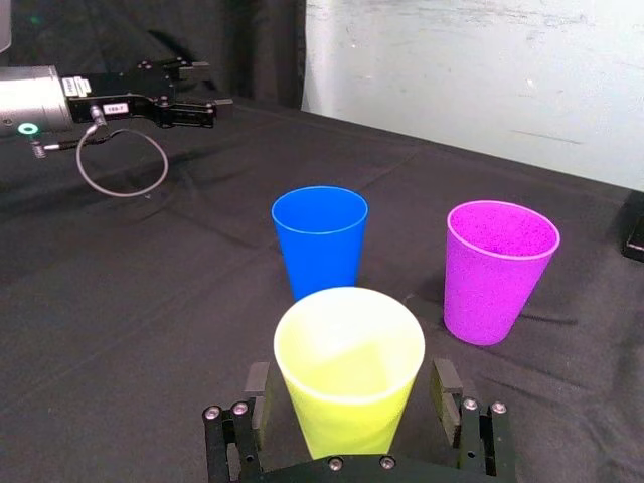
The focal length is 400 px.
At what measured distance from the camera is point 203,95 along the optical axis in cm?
85.1

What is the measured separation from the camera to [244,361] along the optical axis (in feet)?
0.86

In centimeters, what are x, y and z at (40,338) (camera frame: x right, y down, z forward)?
(-20.6, 6.6, 28.3)

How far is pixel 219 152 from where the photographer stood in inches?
22.41

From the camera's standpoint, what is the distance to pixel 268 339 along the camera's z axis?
27.7 cm

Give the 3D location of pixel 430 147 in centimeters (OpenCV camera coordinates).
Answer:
(14.7, -14.2, 55.9)

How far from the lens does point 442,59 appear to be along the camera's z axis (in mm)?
782

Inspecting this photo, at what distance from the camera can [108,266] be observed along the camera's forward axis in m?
0.35

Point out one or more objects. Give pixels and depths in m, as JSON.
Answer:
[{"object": "blue cup", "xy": [319, 243], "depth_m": 0.240}]

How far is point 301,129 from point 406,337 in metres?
0.53

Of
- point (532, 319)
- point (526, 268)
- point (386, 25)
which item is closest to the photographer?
point (526, 268)

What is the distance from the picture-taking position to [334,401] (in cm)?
14.3

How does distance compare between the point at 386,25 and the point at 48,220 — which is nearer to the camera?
the point at 48,220

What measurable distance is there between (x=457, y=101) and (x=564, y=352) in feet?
2.17

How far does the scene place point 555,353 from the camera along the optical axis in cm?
25.9

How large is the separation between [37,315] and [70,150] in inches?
15.23

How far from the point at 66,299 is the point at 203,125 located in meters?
0.21

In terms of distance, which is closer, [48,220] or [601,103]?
[48,220]
